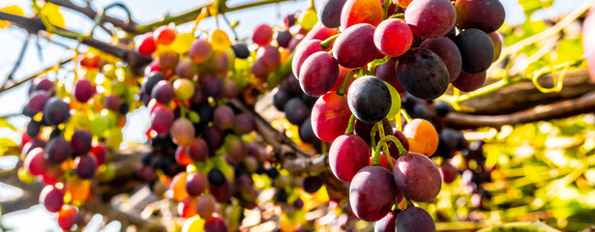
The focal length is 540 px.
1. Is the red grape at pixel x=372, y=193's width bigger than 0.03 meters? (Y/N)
N
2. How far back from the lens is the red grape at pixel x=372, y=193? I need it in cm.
22.4 centimeters
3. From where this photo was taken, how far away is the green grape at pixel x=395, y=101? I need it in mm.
254 millimeters
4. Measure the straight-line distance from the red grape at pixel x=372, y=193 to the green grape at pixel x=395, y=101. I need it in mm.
51 millimeters
